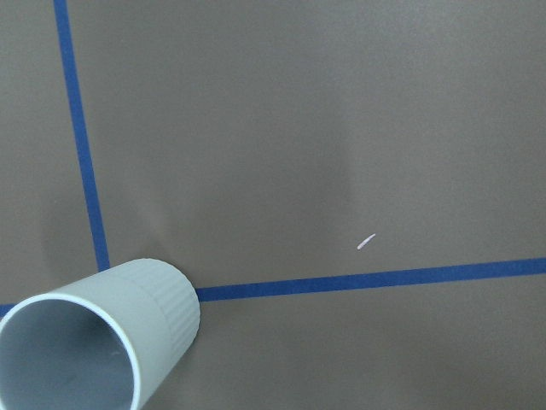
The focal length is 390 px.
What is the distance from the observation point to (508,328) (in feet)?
0.816

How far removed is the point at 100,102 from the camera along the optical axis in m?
0.281

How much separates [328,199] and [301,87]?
0.075 meters

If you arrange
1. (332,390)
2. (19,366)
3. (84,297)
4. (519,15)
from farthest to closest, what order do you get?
(332,390)
(519,15)
(19,366)
(84,297)

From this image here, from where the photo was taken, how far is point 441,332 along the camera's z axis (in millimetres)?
255

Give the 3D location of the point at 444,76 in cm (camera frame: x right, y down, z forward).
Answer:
(10.6, -7.9, 24.4)

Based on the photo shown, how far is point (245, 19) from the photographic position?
261 millimetres

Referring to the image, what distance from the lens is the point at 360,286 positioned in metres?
0.262

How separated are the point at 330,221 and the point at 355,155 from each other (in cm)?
4.6

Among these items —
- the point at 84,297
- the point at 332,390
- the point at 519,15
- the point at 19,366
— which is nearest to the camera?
the point at 84,297

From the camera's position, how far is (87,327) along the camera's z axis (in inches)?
10.52

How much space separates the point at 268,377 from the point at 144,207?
5.85 inches

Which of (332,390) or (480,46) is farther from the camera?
(332,390)

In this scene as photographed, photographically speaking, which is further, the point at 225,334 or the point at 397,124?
the point at 225,334

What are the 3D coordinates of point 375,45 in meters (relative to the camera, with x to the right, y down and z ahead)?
(0.064, -0.100, 0.249)

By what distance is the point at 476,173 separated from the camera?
245mm

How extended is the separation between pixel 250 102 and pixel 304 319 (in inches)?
5.95

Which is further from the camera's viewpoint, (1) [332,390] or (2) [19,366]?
(1) [332,390]

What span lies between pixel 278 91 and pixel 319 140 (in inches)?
1.66

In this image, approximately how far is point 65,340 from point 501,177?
0.290 meters

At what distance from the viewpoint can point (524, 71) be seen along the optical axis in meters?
0.237

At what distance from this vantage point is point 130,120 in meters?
0.278

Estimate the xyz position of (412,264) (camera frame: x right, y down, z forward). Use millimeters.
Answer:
(90, 39, 255)
